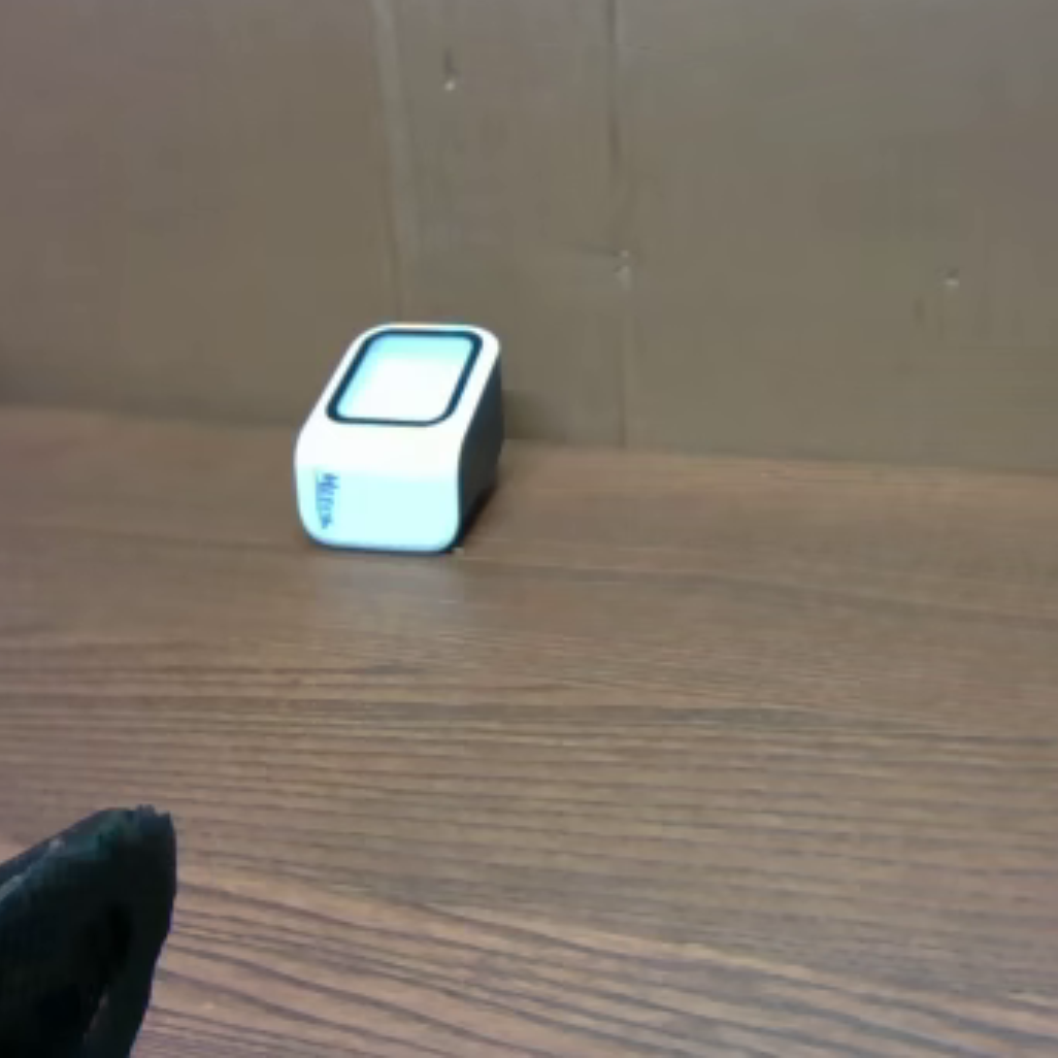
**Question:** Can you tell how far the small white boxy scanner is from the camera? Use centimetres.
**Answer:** 52.0 centimeters

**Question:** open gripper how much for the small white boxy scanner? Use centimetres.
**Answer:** 11.1 centimeters

